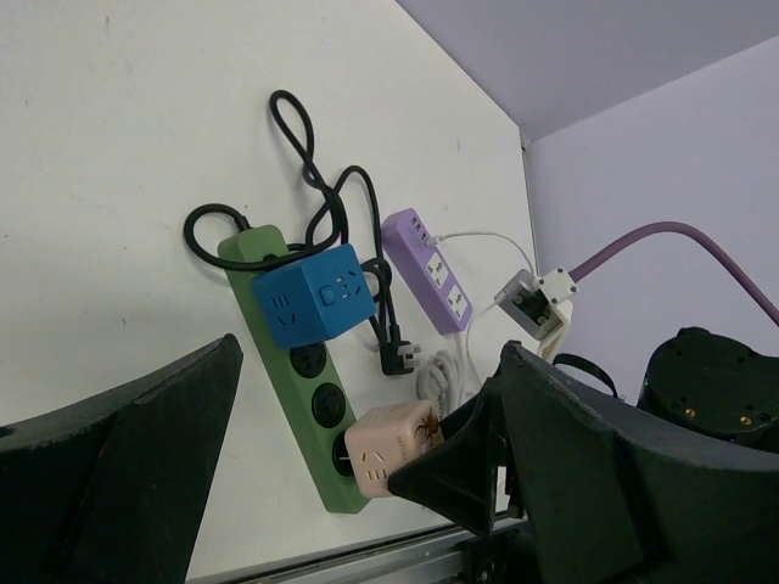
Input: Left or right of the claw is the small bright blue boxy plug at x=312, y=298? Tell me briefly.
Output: Left!
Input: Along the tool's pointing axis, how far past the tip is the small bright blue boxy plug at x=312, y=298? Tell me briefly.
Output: The small bright blue boxy plug at x=312, y=298 is 5 inches ahead.
